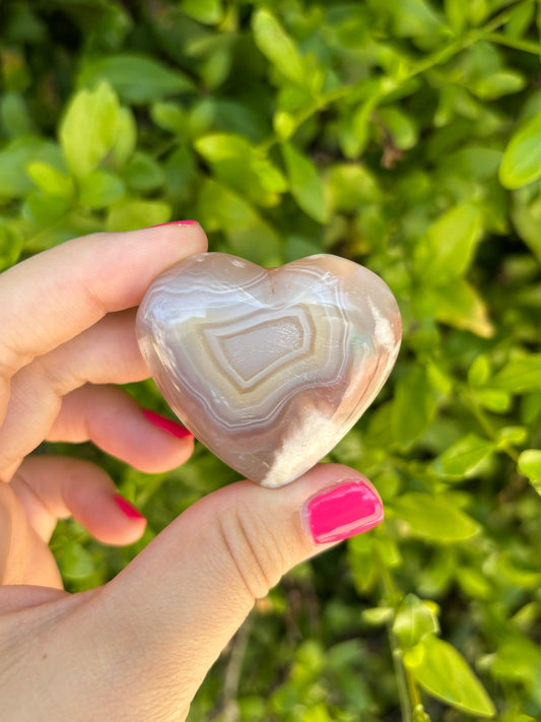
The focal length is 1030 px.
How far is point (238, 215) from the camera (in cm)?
27.2
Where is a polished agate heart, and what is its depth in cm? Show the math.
Location: (269, 354)
Endpoints: (141, 348), (393, 363)
Size in the image = √((393 - 141)² + (363 - 348)²) = 252 px
Real size ≈ 5.2 cm
Distance = focal length × real size / size in the image = 1030 × 5.2 / 252 = 21.3 cm
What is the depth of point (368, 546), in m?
0.265
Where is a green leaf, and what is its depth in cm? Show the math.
Location: (136, 77)
Endpoints: (82, 70), (194, 86)
Size in the image = √((194 - 82)² + (86 - 70)²) = 113 px
Real size ≈ 3.2 cm
Distance = focal length × real size / size in the image = 1030 × 3.2 / 113 = 29.2 cm
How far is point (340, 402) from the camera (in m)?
0.216
